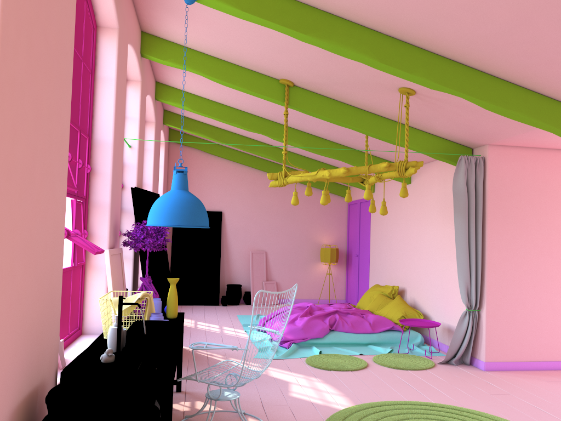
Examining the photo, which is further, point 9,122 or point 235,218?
point 235,218

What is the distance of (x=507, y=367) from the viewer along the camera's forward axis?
247 inches

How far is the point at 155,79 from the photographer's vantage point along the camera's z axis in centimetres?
787

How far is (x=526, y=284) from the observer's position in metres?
6.38

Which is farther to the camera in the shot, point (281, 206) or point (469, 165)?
point (281, 206)

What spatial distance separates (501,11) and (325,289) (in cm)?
918

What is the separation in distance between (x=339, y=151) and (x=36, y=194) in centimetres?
652

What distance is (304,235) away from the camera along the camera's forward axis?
39.6 ft

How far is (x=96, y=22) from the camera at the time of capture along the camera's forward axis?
14.6ft

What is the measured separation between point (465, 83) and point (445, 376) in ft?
11.5

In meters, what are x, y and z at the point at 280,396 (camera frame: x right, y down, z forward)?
(0.00, 1.85, 4.99)

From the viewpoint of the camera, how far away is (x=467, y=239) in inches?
250

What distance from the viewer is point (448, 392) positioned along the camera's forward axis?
5292 millimetres

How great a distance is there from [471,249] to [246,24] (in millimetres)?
3966

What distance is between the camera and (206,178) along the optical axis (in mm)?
11727

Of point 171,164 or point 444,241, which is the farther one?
point 171,164

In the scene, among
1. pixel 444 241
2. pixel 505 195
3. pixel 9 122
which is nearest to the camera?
pixel 9 122

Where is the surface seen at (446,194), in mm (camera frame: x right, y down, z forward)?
(2526, -322, 7382)

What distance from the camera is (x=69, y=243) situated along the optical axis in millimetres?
4371

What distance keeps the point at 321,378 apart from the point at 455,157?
345 cm

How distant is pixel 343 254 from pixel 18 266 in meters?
10.4

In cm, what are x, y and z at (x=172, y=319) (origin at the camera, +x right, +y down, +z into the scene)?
(-106, 101, 476)

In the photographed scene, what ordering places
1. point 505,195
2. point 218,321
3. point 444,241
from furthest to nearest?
point 218,321, point 444,241, point 505,195
